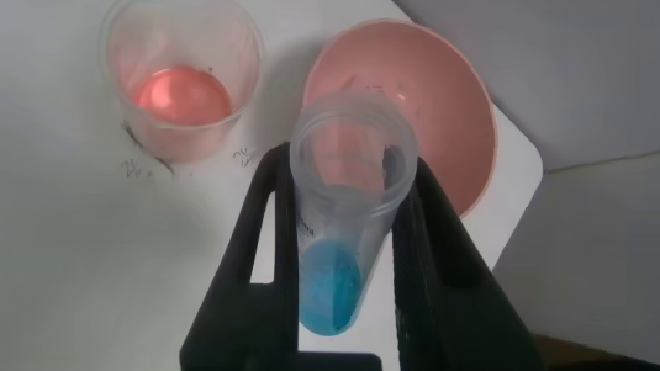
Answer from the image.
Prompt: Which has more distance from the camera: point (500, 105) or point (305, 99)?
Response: Point (500, 105)

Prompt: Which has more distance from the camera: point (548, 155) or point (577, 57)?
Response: Point (548, 155)

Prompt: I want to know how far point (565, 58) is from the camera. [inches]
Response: Approximately 12.7 inches

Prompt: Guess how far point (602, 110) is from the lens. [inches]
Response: Approximately 13.4 inches

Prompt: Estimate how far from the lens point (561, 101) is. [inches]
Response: Approximately 14.0 inches

